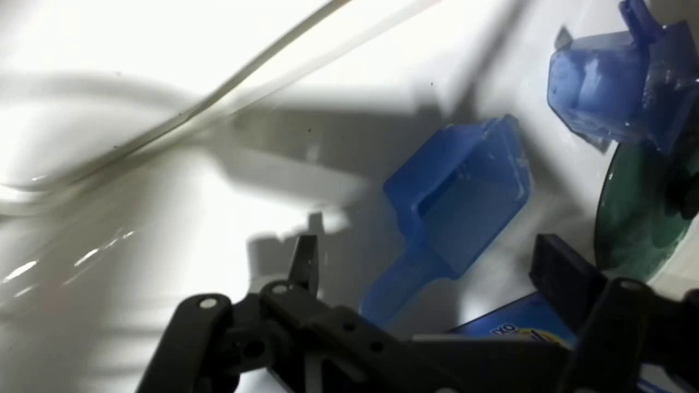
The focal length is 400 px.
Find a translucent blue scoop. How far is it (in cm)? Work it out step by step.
Position in the image: (464, 191)
Opposite edges: (394, 172), (478, 256)
Size in pixels = √((478 − 394)² + (256 − 172)²) = 119 px
Actual size ≈ 6.8 cm
Distance = focal length × actual size / size in pixels = 400 × 6.8 / 119 = 22.9 cm
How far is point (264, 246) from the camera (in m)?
0.203
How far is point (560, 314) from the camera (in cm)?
14.0
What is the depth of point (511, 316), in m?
0.315
